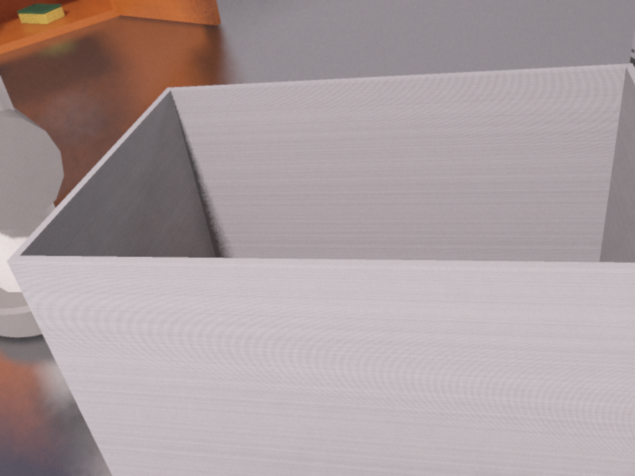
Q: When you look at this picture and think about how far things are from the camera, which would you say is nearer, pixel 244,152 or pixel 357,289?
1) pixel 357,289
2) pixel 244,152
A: 1) pixel 357,289
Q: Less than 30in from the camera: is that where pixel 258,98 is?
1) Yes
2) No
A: 1) Yes
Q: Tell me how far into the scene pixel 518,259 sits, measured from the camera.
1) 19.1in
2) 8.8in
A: 1) 19.1in
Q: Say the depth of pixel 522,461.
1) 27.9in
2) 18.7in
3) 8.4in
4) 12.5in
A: 4) 12.5in
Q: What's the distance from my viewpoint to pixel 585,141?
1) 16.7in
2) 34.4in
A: 1) 16.7in
